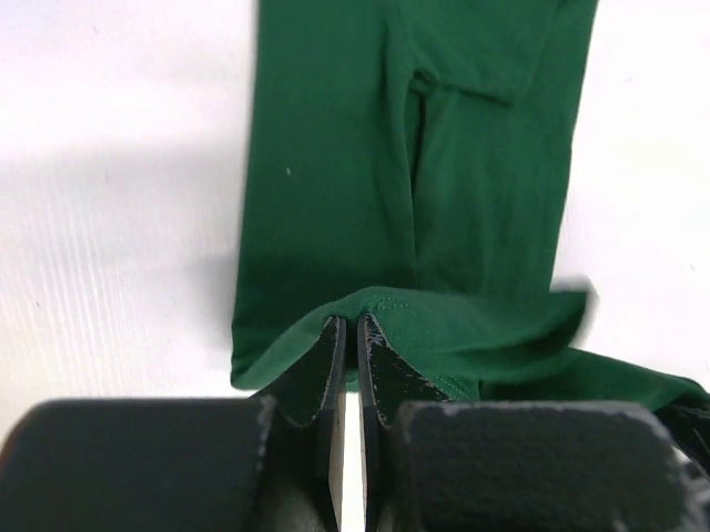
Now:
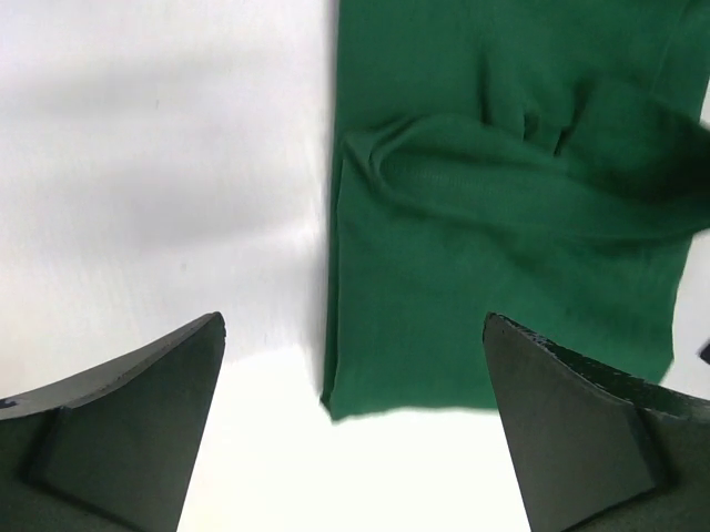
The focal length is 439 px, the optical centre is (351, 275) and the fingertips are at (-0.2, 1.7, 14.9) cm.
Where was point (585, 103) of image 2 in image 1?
[476, 68]
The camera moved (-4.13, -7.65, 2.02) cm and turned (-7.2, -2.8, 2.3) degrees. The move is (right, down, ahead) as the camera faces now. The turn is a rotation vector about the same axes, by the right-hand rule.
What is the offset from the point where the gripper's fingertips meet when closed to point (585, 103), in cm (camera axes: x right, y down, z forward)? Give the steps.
Match in image 1: (476, 68)
Lens distortion: small
With the camera's turn undone = (476, 68) rotated by (7.2, 2.8, -2.3) degrees = (499, -14)
Parallax in y = -14 − 103 = -117 px
Pixels from centre = -14 − 275 = -289 px
Depth = (focal length × move down − pixels from centre × move ahead) / parallax = (439 × (-7.65) − (-289) × 2.02) / (-117) = (-3358.35 − (-583.78)) / (-117) = -2774.57 / (-117) = 23.7 cm
Right of the camera ≈ 12.9 cm
Down from the camera ≈ -9.5 cm
From the fingertips = (right, down, depth) − fingertips = (12.9, -9.5, 23.7) − (-0.2, 1.7, 14.9) = (13.1, -11.2, 8.8) cm
Would the fingertips close on that exact spot? no
